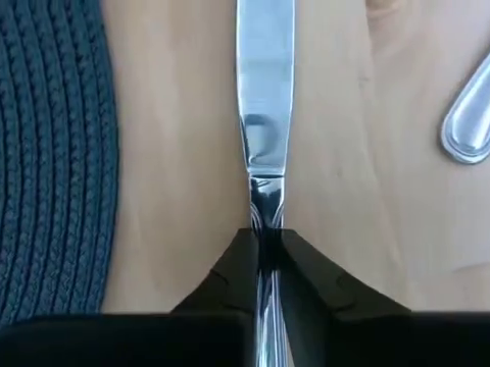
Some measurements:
Dragging the mouse pointer from the silver knife at column 264, row 15 to the cutlery handle at column 475, row 118 in this image, which way would it move, right or left?
=> right
Which way would you flick the silver knife at column 264, row 15, right or left from the camera's view, to shrink its gap to the cutlery handle at column 475, row 118?
=> right
Suppose you tipped the photo onto its side so its top edge faced right. Which of the cutlery handle at column 475, row 118 or the silver knife at column 264, row 15 would sit nearer the left edge?
=> the cutlery handle
If the items were listed from top to bottom as they appear in the image, would the cutlery handle at column 475, row 118 come before the silver knife at column 264, row 15?
=> no
